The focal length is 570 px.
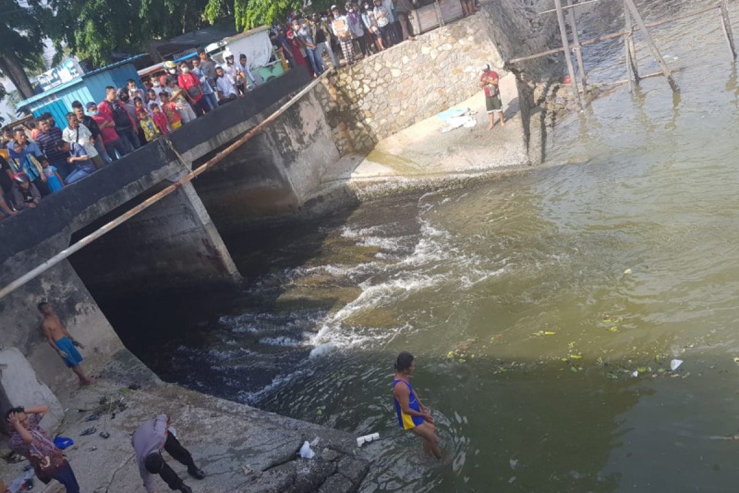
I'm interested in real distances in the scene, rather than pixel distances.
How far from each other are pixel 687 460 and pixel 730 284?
3.27 m

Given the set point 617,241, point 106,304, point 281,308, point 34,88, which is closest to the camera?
point 617,241

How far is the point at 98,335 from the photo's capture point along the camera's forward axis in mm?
10703

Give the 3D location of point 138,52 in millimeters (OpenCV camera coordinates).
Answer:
(-9174, -7729, 22781)

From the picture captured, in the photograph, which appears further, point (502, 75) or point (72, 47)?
point (72, 47)

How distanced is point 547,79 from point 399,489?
17.7m

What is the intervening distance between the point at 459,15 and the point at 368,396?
536 inches

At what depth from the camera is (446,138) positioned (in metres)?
16.5

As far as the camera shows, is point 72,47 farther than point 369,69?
Yes

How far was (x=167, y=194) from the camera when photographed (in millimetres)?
13078

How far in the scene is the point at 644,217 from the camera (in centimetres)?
1065

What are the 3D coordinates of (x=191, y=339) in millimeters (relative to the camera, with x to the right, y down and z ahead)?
(-3987, 2080, 12852)

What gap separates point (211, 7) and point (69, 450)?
17.1 metres

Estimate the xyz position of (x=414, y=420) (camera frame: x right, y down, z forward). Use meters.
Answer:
(0.51, 1.99, 6.54)

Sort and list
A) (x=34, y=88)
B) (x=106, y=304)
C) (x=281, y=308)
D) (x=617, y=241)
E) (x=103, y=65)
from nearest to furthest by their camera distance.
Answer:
(x=617, y=241), (x=281, y=308), (x=106, y=304), (x=103, y=65), (x=34, y=88)

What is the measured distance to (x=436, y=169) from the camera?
50.9ft

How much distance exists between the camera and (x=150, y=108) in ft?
43.1

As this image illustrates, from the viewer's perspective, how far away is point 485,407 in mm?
7582

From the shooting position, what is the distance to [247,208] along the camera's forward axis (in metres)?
17.4

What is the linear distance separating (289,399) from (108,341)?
3.95 meters

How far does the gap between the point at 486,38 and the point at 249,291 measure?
10703 mm

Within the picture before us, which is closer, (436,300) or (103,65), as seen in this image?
(436,300)

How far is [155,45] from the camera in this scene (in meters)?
21.9
